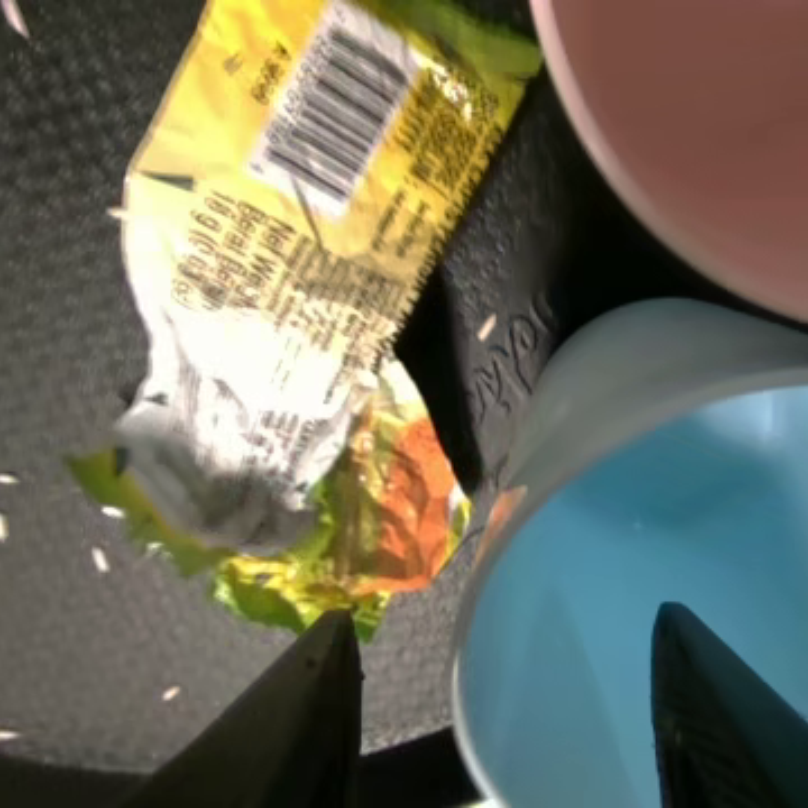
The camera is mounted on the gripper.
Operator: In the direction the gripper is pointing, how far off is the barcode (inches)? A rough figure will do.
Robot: 2
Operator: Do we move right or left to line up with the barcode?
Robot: left
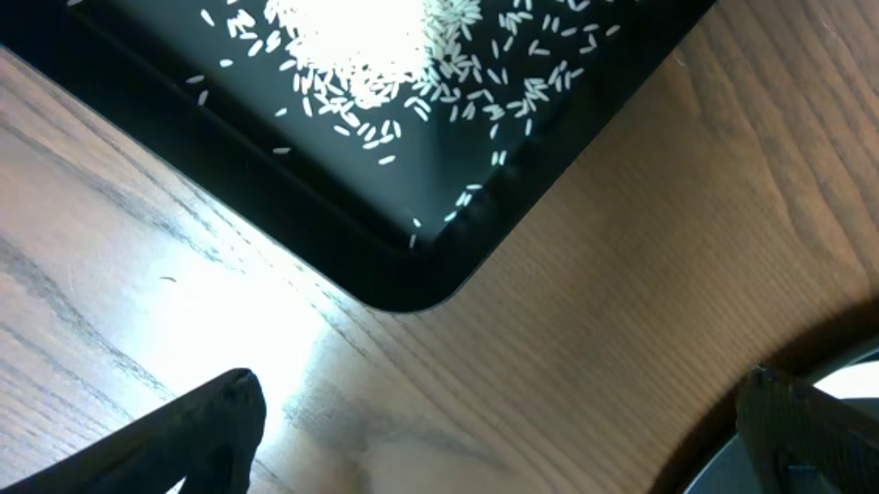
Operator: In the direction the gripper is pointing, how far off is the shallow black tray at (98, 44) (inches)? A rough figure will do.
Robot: 4
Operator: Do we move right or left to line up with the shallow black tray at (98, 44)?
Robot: left
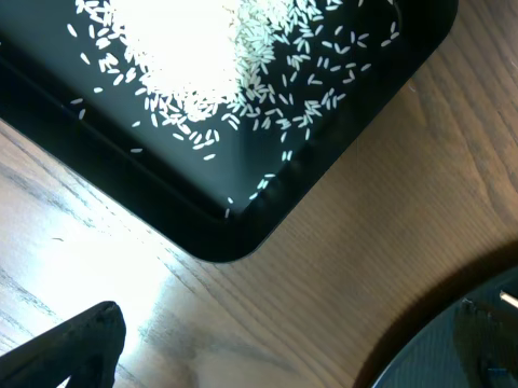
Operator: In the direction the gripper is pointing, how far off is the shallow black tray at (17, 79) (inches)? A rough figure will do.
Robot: 4
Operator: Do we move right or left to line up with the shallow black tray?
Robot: left
